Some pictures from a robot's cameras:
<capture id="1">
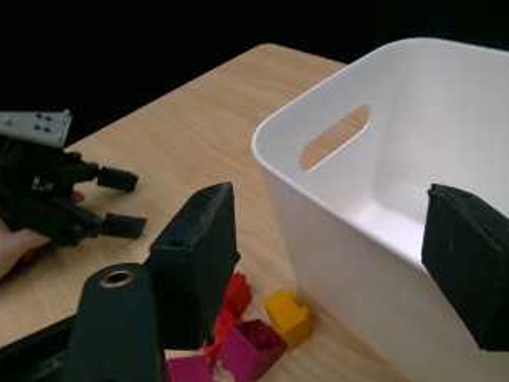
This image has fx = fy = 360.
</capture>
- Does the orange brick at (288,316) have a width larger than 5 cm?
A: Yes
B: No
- B: No
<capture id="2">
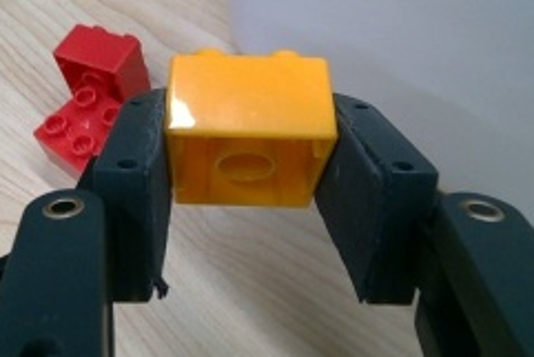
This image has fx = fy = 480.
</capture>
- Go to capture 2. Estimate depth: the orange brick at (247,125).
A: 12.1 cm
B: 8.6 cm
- B: 8.6 cm
